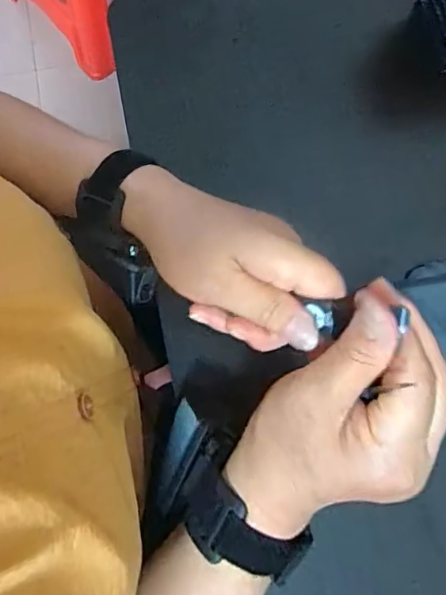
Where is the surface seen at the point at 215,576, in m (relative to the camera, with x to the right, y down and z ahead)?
(-0.008, 0.134, 0.316)

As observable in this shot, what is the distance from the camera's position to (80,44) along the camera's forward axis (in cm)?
100.0

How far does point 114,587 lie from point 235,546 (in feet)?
0.222

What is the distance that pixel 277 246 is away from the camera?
0.276 meters

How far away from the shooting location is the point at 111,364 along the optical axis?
1.041 feet

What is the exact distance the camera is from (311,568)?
610mm

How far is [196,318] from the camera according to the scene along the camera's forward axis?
1.059 feet

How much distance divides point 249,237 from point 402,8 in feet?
1.127

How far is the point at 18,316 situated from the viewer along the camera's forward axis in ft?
0.787

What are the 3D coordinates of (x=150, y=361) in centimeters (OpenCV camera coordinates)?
(-8.8, 5.9, 60.9)

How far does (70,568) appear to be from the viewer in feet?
0.812

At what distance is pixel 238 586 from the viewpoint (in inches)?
12.48

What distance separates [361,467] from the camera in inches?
10.59

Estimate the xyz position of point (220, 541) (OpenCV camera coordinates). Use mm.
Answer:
(-5, 117, 311)

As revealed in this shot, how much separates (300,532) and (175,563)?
0.231 feet
